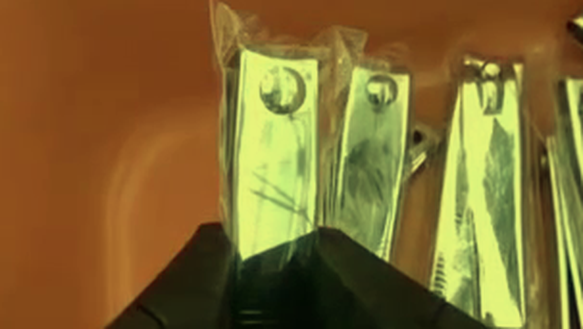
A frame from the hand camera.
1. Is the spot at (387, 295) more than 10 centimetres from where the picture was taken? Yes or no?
No.
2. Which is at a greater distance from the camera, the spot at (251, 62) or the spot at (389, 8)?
The spot at (389, 8).
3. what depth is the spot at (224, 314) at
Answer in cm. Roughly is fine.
Roughly 8 centimetres.
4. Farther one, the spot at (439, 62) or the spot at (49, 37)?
The spot at (439, 62).
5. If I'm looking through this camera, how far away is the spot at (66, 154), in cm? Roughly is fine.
Roughly 16 centimetres.
